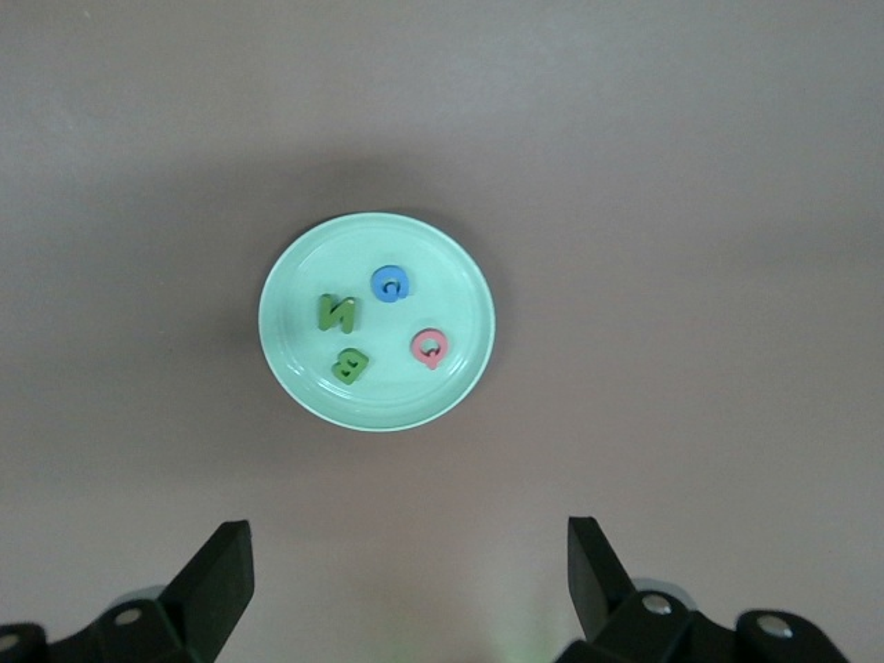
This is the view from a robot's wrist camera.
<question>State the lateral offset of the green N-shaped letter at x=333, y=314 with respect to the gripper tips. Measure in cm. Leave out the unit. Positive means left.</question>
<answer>8.3</answer>
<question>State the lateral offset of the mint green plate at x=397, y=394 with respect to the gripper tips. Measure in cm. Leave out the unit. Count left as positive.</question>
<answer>3.1</answer>
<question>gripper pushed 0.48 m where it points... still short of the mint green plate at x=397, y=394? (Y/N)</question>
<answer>N</answer>
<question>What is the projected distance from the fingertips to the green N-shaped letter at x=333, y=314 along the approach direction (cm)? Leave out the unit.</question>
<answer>30.9</answer>
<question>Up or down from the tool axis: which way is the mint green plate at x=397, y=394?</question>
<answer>down</answer>
